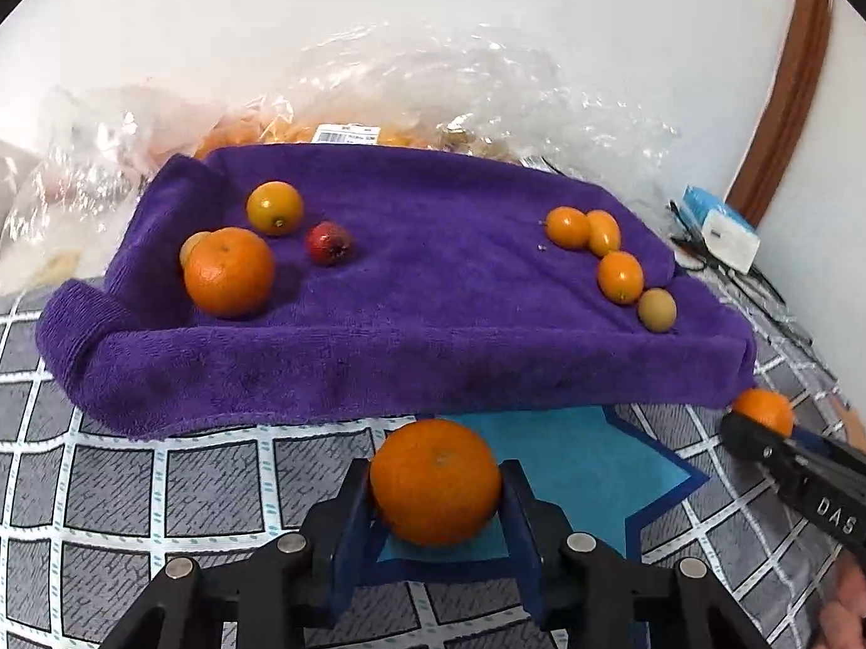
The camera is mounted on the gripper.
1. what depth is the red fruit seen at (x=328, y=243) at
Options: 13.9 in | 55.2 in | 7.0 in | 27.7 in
7.0 in
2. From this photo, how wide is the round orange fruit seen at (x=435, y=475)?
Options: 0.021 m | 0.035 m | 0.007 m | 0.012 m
0.035 m
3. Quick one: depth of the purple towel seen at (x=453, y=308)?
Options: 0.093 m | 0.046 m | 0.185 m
0.185 m
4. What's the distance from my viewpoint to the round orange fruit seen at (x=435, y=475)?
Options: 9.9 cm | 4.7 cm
9.9 cm
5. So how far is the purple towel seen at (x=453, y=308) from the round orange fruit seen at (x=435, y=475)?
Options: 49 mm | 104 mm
104 mm
